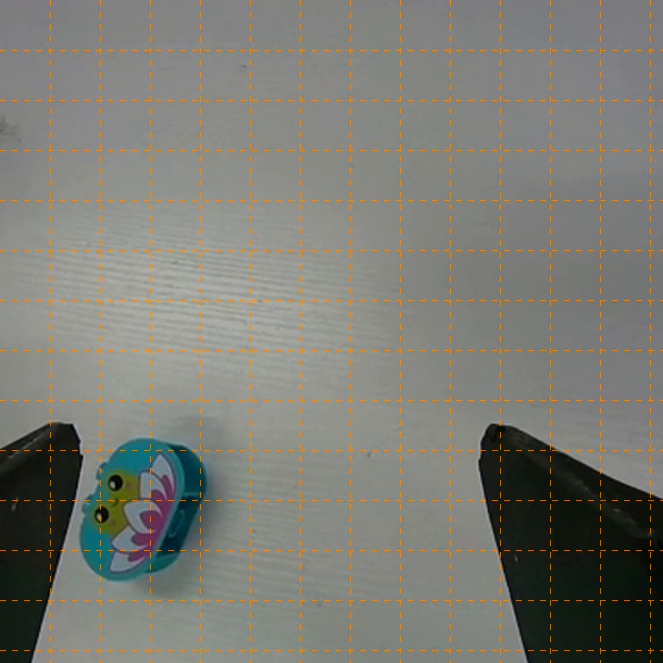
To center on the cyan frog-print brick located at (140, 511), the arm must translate left.
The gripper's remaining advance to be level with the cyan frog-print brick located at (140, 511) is 0.060 metres.
